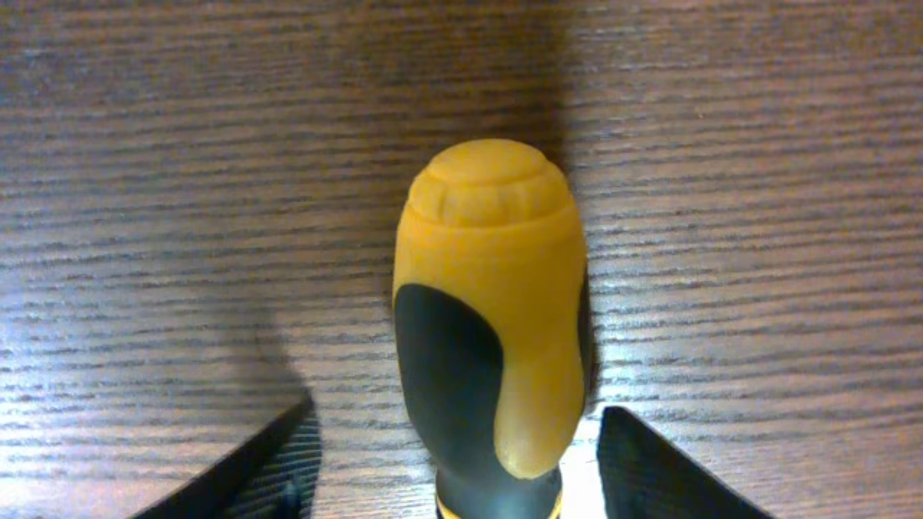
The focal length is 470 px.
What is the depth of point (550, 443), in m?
0.066
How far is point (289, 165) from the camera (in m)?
0.077
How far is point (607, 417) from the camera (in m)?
0.089
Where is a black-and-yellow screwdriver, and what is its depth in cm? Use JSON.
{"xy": [492, 312], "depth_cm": 5.7}
